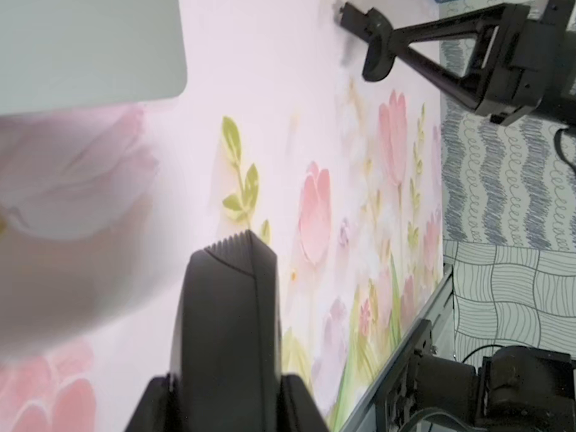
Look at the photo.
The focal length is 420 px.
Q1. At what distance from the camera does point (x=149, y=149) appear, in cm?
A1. 16.8 cm

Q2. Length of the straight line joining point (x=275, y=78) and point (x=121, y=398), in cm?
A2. 17.7 cm

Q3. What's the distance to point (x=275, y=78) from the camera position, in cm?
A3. 25.1 cm

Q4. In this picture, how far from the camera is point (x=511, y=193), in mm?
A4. 745 mm

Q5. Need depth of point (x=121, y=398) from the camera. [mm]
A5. 166 mm

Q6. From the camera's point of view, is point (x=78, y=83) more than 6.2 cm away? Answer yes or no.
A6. yes

